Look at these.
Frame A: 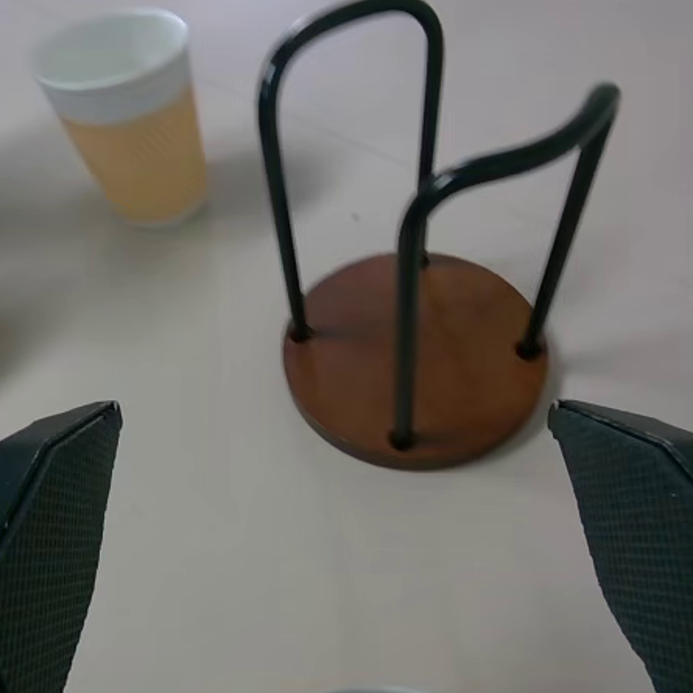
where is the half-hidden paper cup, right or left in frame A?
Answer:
Left.
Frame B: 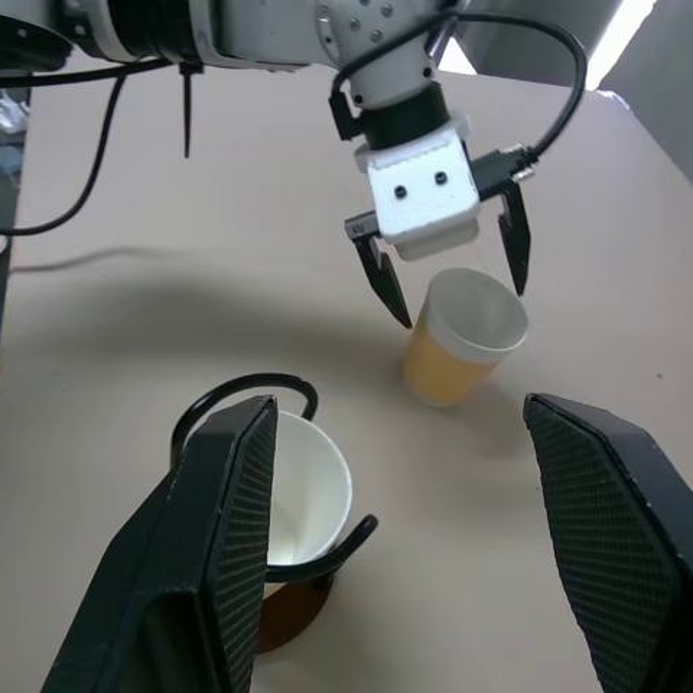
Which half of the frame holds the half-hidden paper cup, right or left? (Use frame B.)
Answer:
Right.
